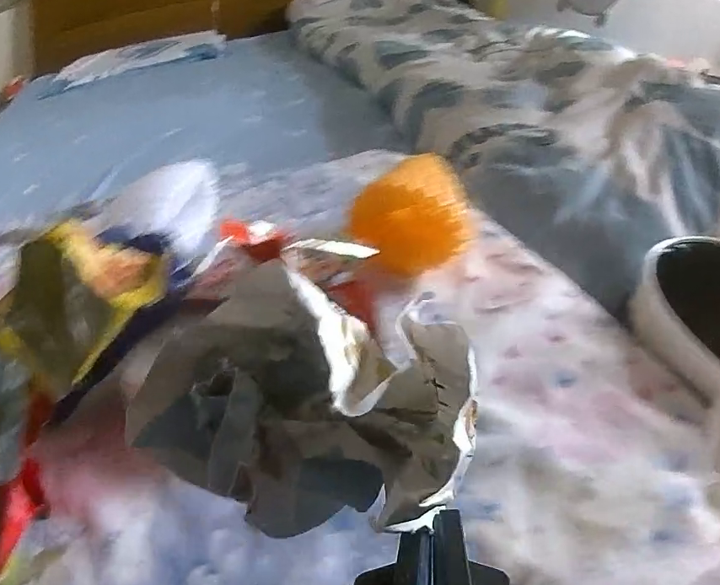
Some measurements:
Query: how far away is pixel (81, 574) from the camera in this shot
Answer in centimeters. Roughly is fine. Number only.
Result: 15
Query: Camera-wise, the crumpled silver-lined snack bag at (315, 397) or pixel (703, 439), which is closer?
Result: crumpled silver-lined snack bag at (315, 397)
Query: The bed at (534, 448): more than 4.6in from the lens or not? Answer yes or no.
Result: Yes.
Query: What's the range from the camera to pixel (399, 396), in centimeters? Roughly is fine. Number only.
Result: 11
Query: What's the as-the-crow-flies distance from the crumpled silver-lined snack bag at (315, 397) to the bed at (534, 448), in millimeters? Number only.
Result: 127
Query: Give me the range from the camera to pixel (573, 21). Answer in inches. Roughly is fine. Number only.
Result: 52
